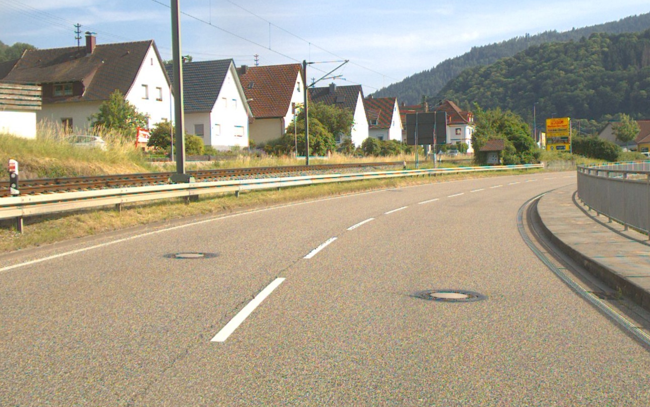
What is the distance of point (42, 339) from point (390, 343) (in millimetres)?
2854

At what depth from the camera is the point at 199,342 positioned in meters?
6.88

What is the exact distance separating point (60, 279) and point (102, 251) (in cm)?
300

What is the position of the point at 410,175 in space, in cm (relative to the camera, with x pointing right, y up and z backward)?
(525, 166, -4948)

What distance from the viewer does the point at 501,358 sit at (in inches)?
250

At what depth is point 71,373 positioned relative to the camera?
5.89 metres

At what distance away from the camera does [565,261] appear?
12842mm

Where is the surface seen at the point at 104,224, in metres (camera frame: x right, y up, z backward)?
(-4.23, -0.37, -15.98)

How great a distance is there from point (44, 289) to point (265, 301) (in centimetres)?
256

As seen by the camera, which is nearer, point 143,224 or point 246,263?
point 246,263

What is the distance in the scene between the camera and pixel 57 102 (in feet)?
230

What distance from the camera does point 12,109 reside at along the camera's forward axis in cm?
3796

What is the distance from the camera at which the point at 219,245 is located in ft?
47.3

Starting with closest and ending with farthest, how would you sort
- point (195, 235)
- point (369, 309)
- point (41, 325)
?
1. point (41, 325)
2. point (369, 309)
3. point (195, 235)

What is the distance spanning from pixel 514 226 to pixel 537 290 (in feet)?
33.5

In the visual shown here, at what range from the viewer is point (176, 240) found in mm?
15126

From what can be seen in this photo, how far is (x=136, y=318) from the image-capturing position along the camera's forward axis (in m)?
7.90

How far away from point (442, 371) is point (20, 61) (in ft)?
250

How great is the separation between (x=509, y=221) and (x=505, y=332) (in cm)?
1472

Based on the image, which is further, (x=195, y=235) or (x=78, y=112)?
(x=78, y=112)

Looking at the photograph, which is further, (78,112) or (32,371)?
(78,112)

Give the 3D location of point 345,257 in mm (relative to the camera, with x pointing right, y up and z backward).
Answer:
(338, -821, -13148)

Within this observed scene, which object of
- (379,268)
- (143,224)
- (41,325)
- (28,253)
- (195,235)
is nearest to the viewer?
(41,325)
